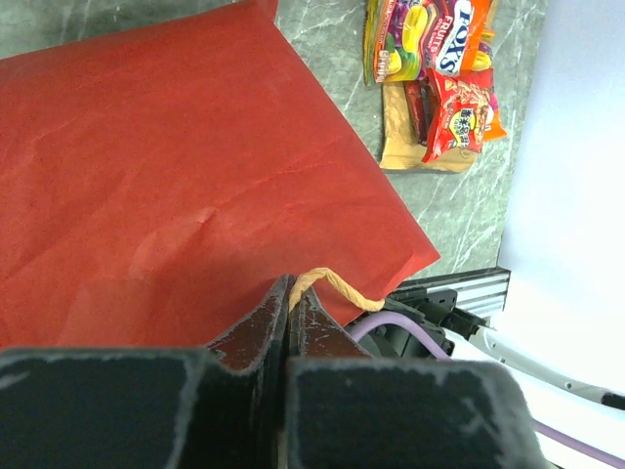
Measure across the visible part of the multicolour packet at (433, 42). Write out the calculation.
Actual size ≈ 15.4 cm
Opposite edges: (364, 42), (479, 42)
Size in the image = 479 − 364 = 115 px
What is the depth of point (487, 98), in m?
0.506
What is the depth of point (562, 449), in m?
0.267
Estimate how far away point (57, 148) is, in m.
0.196
